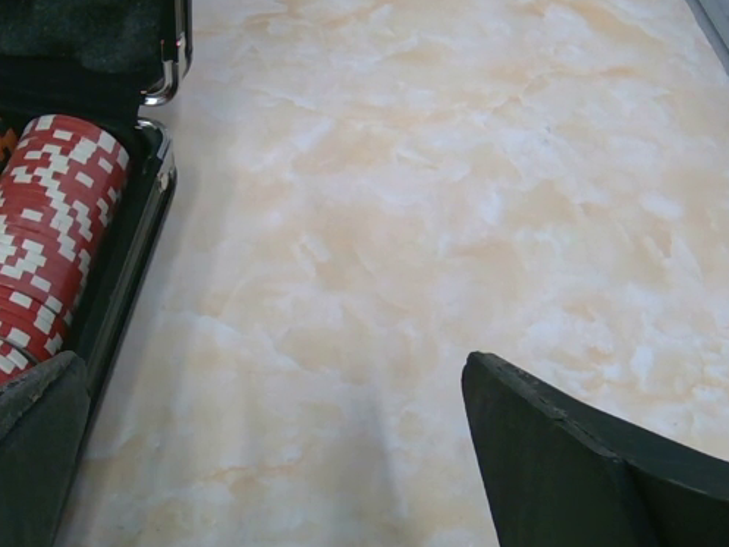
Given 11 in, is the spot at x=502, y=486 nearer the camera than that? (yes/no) Yes
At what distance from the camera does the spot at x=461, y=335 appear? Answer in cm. 24
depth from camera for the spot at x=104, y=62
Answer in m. 0.22
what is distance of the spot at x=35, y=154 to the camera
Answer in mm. 195
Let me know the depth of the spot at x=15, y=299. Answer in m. 0.17
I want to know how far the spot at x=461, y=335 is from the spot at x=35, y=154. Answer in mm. 160
